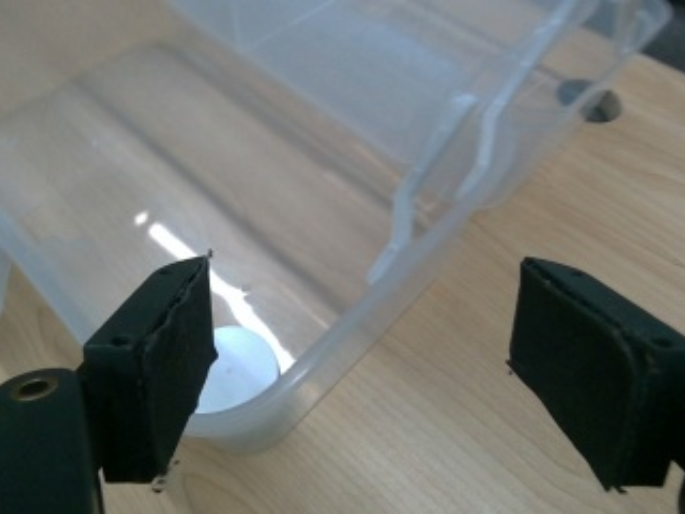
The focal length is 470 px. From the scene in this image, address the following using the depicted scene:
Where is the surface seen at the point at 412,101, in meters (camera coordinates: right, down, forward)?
(0.053, -0.119, 0.358)

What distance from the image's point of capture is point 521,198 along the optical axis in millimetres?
317

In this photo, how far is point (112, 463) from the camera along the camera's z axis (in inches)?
2.71

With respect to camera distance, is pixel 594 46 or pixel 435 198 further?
pixel 594 46

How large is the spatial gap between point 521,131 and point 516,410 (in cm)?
20.8

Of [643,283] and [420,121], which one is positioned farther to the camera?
[420,121]

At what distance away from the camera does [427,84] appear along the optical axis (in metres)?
0.368

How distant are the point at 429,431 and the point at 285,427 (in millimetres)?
72

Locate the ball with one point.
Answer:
(232, 365)

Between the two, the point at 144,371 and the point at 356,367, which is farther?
the point at 356,367

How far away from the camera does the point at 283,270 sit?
0.277m

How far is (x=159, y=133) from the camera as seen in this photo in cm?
33.0

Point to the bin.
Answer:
(384, 279)

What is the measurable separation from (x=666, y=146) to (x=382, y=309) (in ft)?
0.842

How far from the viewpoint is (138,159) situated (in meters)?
0.316

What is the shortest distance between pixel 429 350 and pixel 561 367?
0.175 m

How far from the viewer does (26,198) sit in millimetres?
294

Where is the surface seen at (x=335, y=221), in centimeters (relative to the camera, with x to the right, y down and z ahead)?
(-0.5, -2.3, 29.8)

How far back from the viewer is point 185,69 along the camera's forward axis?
0.368m
